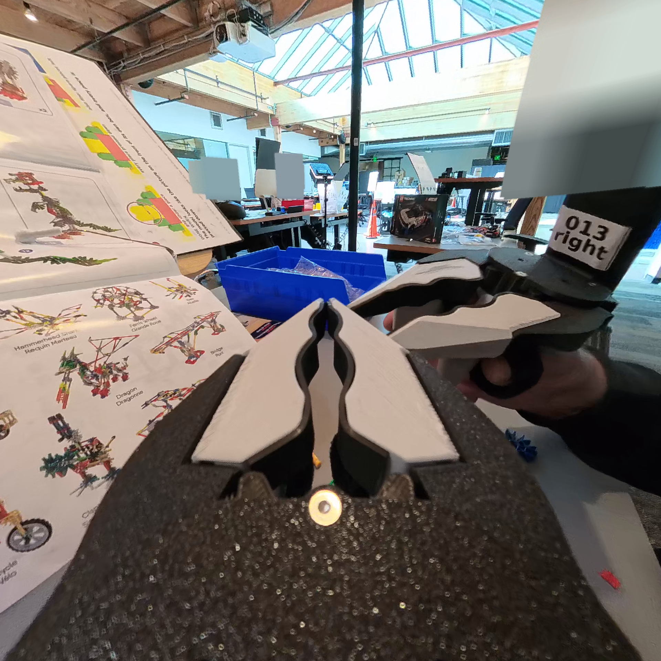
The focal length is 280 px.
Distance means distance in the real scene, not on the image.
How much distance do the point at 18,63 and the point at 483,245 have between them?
5.907ft

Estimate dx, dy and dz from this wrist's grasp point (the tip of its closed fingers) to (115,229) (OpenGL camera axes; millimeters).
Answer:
(-196, 76, -101)

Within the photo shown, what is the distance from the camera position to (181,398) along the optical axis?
0.18m

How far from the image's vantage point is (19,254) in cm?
18.7

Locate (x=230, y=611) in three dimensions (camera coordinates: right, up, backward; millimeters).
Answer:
(-14, -40, -40)

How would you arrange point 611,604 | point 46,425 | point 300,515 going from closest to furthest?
point 300,515 → point 46,425 → point 611,604

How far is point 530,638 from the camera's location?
3.8cm

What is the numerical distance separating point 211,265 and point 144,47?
5.29 metres

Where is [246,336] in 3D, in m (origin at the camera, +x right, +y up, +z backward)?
(-0.069, -0.005, -0.227)

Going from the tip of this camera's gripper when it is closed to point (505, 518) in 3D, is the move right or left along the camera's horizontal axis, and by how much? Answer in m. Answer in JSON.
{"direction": "right", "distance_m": 0.034}

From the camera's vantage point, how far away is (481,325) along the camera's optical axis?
0.426 ft

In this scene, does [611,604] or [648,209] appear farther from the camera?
[611,604]

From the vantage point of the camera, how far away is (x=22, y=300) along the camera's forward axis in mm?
166

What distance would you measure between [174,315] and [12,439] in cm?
10.3

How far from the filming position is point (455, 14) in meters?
4.35

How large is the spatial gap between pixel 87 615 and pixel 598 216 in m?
0.25

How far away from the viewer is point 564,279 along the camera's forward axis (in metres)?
0.17

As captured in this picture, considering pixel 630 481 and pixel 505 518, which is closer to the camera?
pixel 505 518

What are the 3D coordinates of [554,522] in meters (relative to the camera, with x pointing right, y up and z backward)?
(0.043, -0.036, -0.053)

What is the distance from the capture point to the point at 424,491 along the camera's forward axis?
5.8 centimetres

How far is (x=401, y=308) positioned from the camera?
0.17 meters

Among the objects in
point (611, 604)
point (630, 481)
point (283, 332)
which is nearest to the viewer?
point (283, 332)

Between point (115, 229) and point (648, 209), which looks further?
point (115, 229)

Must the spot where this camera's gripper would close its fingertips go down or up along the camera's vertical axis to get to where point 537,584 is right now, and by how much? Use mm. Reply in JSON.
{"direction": "down", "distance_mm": 54}

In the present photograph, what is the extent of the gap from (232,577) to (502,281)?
19.9 cm

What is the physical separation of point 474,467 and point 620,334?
2791mm

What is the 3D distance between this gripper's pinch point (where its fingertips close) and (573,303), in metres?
0.13
